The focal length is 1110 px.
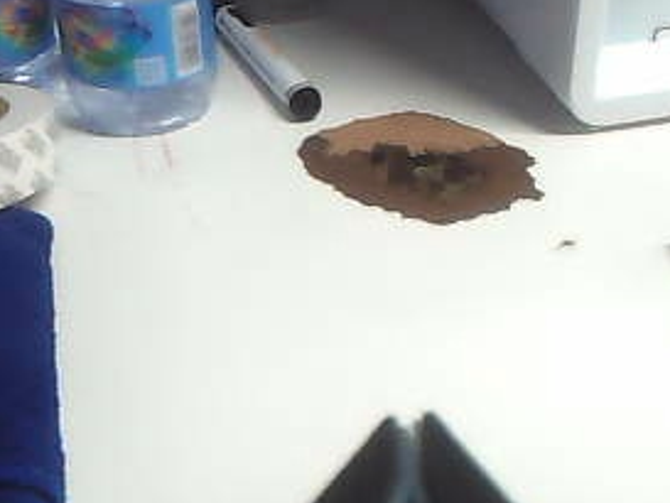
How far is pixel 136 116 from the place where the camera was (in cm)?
49.1

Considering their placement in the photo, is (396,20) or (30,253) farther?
(396,20)

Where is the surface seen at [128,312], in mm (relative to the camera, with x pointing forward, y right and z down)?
(392, -71, 21)

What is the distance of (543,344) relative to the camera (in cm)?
36.5

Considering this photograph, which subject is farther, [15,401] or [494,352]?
[494,352]

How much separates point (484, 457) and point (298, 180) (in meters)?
0.171

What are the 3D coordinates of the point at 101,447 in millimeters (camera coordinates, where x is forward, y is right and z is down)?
(340, -68, 58)

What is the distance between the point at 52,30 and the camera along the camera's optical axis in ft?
1.625

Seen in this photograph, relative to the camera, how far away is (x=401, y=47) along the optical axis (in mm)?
560

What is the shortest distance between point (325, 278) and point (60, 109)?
175 mm

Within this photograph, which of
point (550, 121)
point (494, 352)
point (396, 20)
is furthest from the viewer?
point (396, 20)

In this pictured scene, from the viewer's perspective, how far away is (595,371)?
35.4cm

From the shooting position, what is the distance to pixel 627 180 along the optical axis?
0.448m

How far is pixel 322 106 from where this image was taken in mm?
513

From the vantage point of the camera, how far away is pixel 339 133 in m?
0.492

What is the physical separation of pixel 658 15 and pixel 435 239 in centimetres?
18.1

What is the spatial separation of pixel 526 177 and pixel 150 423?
190 mm

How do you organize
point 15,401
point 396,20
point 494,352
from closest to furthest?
point 15,401, point 494,352, point 396,20

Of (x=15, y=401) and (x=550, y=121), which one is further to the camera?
(x=550, y=121)

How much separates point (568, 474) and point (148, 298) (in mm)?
161

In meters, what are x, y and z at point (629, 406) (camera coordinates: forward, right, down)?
(0.341, 0.090, 0.047)

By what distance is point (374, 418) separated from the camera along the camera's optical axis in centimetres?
34.3
